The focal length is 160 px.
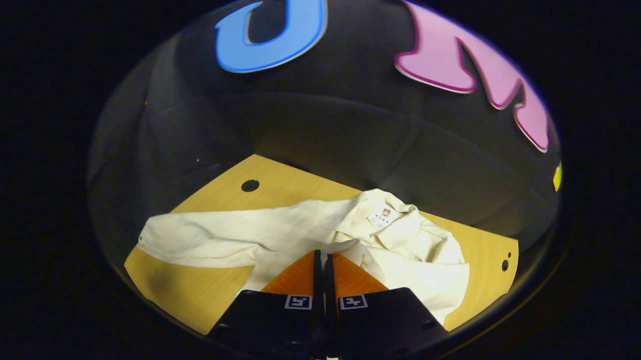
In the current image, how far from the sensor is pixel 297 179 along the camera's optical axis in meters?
0.461

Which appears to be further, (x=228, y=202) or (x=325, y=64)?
(x=228, y=202)

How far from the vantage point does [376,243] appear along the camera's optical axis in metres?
0.294

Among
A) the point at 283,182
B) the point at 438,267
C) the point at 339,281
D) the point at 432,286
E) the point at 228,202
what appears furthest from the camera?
the point at 283,182

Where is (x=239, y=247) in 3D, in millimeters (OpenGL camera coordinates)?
(-152, -133, -245)

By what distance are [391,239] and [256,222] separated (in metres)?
0.291

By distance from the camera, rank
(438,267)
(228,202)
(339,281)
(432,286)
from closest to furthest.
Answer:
(339,281)
(432,286)
(438,267)
(228,202)

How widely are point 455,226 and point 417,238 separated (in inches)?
6.16

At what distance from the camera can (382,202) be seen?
0.386 m

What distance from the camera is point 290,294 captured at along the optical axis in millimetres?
64

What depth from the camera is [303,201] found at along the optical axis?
0.380 meters

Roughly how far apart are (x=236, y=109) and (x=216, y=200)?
30.1 cm

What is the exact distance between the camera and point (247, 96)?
0.309m

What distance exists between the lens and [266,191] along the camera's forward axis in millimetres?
414

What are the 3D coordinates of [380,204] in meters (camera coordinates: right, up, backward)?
(0.149, -0.059, -0.384)

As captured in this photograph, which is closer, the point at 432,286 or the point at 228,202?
the point at 432,286

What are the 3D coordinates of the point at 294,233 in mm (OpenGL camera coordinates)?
(-56, -113, -307)

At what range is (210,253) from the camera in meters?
0.223

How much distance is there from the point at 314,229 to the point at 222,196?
28.5 centimetres

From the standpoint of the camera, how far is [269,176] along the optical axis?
18.33 inches

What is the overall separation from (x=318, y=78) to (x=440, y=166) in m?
0.293

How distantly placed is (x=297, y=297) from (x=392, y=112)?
285 millimetres

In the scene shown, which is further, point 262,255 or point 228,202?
point 228,202
